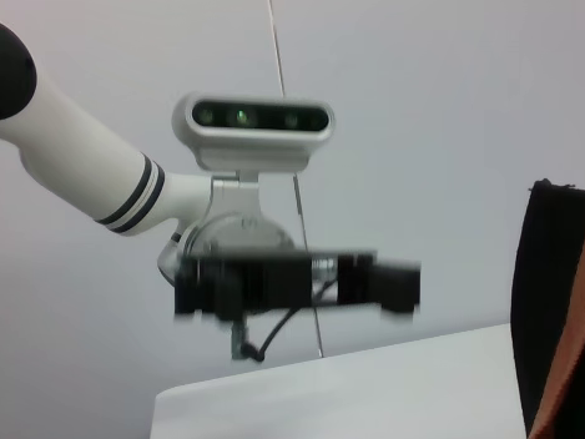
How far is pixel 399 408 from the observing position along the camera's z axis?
0.658 meters

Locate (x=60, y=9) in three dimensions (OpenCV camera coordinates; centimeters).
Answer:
(-22.1, -20.1, 75.2)

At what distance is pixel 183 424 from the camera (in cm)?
69.8

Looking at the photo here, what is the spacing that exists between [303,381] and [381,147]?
0.863 ft

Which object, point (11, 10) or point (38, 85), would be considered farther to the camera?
point (11, 10)

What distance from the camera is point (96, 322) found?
781 millimetres

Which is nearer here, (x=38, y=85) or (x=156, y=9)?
(x=38, y=85)

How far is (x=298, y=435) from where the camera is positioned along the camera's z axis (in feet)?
2.068

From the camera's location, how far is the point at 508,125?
33.36 inches

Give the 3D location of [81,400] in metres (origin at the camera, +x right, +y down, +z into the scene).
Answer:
(-0.215, 0.186, 0.781)

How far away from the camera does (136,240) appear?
0.784 m

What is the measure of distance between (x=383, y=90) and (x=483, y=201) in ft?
0.561

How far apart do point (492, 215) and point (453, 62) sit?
17.5 cm

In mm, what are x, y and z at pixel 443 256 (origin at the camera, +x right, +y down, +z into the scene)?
(171, 42, 845)

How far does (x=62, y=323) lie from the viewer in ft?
2.542

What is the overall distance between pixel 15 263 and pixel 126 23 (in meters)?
0.261

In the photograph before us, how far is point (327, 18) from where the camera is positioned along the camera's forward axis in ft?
2.609

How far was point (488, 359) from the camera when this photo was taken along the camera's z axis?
0.754 meters

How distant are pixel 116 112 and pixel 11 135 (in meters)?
0.321

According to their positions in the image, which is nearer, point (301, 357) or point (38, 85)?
point (38, 85)

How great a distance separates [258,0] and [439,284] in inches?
14.30
